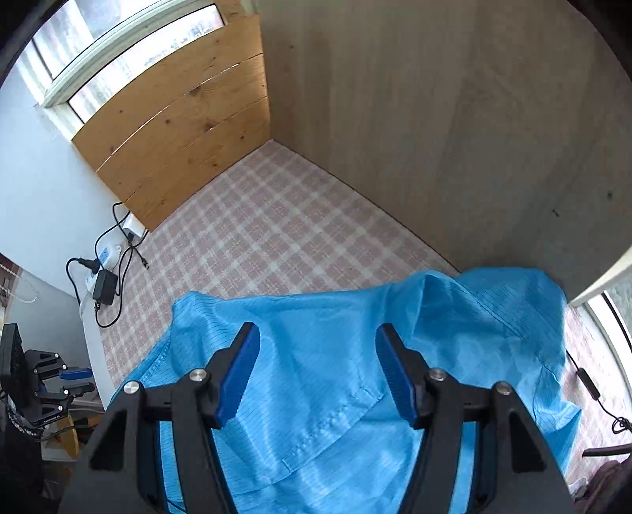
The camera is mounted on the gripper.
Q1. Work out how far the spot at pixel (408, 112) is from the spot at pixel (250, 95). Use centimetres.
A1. approx 27.3 centimetres

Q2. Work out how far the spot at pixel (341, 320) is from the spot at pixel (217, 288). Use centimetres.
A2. approx 18.5 centimetres

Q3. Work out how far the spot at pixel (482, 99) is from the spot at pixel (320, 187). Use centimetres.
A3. approx 27.2 centimetres

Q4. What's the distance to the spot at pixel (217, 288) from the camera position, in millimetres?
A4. The spot at pixel (217, 288) sits about 329 millimetres away.

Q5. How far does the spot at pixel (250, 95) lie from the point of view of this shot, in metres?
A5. I'd estimate 0.328 metres.

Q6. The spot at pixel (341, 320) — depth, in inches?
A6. It's roughly 10.3 inches from the lens.

